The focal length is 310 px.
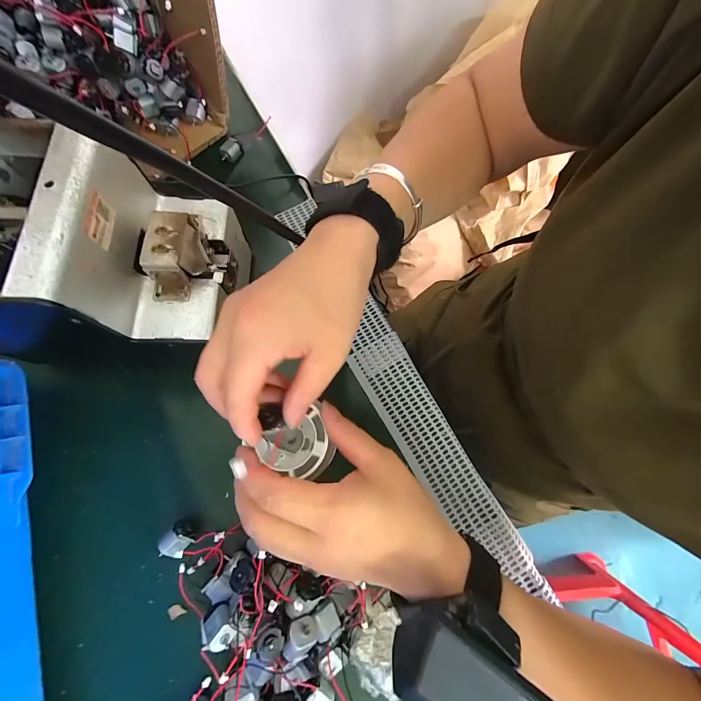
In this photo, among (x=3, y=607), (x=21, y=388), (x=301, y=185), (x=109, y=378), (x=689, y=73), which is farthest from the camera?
(x=301, y=185)

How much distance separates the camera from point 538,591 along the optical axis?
0.247 meters

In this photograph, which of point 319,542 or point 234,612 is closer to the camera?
point 319,542

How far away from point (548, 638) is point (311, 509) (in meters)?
0.145

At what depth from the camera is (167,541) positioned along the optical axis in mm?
237

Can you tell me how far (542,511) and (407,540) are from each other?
0.326 m

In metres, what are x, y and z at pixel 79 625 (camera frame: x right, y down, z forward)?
(-0.203, 0.206, 0.233)

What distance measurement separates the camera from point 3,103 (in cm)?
31.4

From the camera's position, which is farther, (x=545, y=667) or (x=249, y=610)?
(x=249, y=610)

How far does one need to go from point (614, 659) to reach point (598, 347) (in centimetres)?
17.7

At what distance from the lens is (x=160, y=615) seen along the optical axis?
239mm

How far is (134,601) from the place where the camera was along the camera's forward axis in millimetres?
240

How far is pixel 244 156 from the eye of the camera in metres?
0.360

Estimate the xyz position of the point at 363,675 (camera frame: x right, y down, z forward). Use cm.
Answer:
(1.0, 24.0, 22.9)

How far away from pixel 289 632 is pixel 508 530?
0.185 m

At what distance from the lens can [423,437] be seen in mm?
282

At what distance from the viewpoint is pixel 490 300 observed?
0.373 metres

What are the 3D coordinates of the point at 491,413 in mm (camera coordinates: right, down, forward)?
(165, 73, 363)

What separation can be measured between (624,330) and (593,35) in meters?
0.154

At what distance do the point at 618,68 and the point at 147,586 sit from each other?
0.451 metres

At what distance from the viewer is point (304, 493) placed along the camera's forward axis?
0.521 feet

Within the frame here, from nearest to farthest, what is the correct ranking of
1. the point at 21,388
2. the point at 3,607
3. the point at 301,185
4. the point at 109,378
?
the point at 3,607 < the point at 21,388 < the point at 109,378 < the point at 301,185
